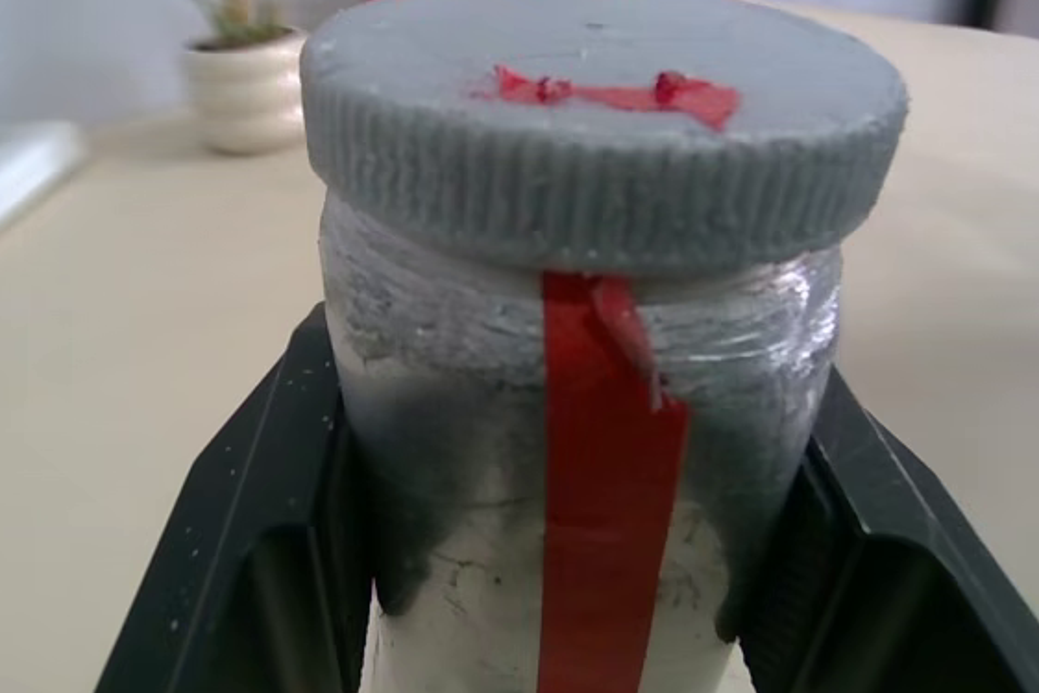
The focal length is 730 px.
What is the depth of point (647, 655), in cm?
6.6
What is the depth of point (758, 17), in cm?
7.4
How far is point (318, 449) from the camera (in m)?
0.06
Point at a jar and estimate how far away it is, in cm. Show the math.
Pixel: (572, 542)
Edge pixels: (333, 340), (834, 340)
Span in the image = 834 - 333 = 501 px
True span ≈ 4.2 cm
Distance from the camera = focal length · true span / span in the image = 730 · 4.2 / 501 = 6.1 cm
